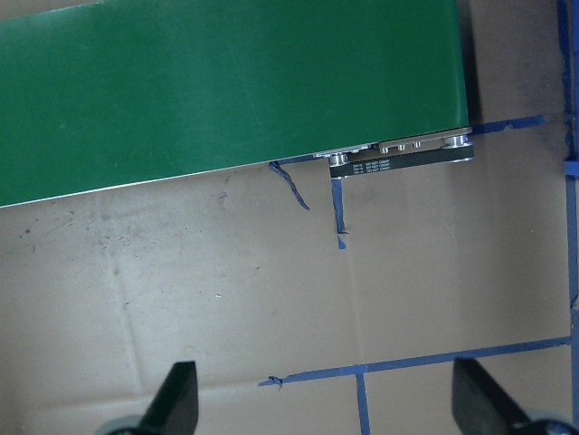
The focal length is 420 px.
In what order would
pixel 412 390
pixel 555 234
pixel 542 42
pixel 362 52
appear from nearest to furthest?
pixel 362 52 < pixel 542 42 < pixel 555 234 < pixel 412 390

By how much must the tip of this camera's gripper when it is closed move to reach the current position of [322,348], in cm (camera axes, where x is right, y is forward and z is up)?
(2.3, 30.4, -8.7)

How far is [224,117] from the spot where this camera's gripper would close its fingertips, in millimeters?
251

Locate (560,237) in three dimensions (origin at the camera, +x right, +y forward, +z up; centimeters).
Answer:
(28.2, 44.0, -2.1)

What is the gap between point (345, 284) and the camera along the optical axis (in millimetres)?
452

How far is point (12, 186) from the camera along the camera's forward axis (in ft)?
1.208

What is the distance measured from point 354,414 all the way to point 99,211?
358mm

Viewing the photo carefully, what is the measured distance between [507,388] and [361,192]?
0.907 feet

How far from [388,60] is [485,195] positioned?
0.183 meters

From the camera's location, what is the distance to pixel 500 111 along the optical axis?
42.1 cm

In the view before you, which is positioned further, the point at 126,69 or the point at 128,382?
the point at 128,382

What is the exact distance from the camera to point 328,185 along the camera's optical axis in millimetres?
436

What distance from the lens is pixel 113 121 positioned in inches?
14.09

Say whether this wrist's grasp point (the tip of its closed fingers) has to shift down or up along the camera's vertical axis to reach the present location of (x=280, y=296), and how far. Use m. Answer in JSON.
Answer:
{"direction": "down", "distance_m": 0.028}

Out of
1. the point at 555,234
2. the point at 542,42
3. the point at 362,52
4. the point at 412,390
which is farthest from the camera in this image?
the point at 412,390

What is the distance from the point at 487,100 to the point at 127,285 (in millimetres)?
421

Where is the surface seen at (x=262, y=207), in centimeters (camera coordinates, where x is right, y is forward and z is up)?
(-3.0, 44.0, 1.1)

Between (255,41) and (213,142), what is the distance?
3.53 inches

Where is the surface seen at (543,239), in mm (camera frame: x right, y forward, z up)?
(265, 441, -23)

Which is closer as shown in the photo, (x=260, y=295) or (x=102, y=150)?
(x=102, y=150)

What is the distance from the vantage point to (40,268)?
454 millimetres

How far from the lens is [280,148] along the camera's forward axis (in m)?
0.358

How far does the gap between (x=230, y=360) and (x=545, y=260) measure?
356mm

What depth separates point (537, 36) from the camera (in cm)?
40.8

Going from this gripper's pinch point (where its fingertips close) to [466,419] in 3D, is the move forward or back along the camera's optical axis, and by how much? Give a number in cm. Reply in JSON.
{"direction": "back", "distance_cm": 2.6}

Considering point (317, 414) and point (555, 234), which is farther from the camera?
point (317, 414)

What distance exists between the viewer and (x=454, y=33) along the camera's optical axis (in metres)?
0.343
